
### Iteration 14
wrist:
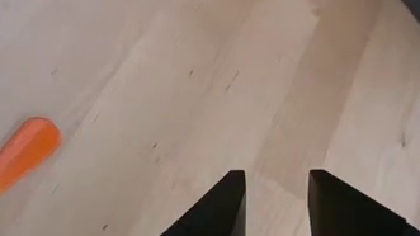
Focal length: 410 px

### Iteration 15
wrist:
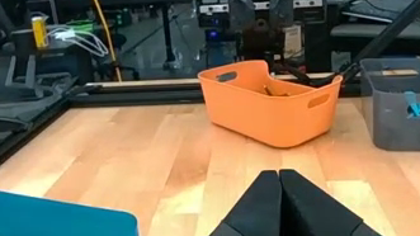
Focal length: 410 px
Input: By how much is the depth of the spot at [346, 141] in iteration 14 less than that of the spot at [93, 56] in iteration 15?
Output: 197.8 cm.
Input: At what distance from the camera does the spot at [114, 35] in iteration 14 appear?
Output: 21.8 cm.
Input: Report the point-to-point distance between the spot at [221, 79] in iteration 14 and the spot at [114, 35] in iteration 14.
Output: 6.5 cm.
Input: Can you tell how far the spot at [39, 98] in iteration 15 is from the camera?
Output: 336.6 cm.
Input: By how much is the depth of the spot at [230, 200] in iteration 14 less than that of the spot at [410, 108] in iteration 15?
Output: 41.3 cm.
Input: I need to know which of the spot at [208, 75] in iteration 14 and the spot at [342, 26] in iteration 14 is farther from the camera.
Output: The spot at [342, 26] in iteration 14.
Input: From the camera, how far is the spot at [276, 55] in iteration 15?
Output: 73.2 cm.
